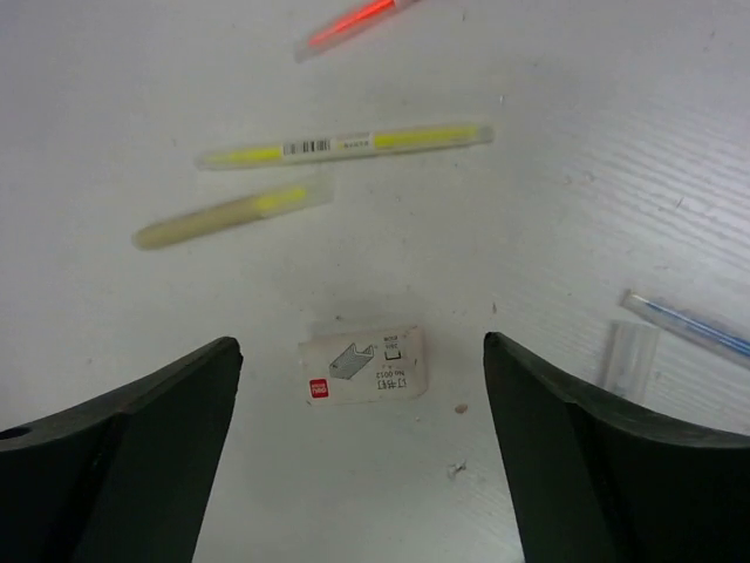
Query: Tell me the sideways distance I'd have to cover to line up with the blue pen at pixel x=720, y=340. Use mm.
Result: right: 135
Query: My fingers vs the red pen at pixel x=360, y=18: how far apart, left to right in mm?
Result: left: 2
